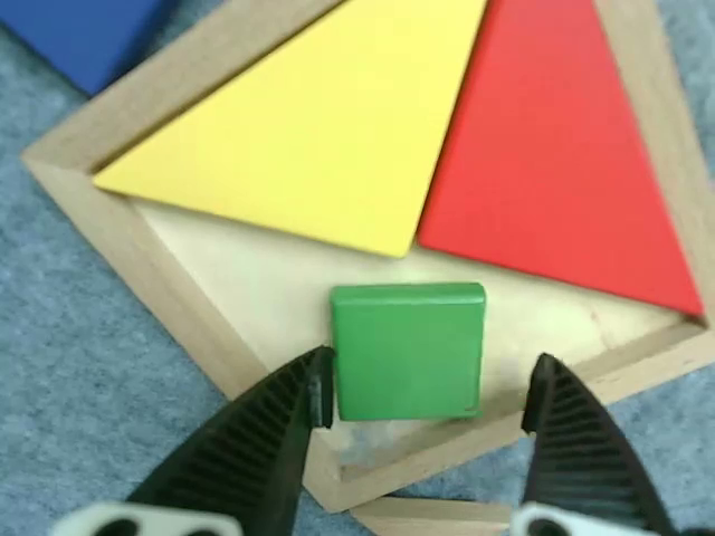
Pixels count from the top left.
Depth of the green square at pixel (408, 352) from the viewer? approximately 11.8 cm
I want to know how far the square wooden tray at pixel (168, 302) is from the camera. approximately 11.8 cm
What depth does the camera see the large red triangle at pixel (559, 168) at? approximately 10.2 cm
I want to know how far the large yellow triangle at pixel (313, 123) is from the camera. approximately 9.9 cm
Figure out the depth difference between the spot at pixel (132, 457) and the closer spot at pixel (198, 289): approximately 2.8 cm
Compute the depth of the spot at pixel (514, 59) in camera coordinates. approximately 9.4 cm
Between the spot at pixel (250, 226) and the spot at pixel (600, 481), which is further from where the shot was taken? the spot at pixel (250, 226)
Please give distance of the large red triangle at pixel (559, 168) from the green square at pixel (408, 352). approximately 5.2 cm
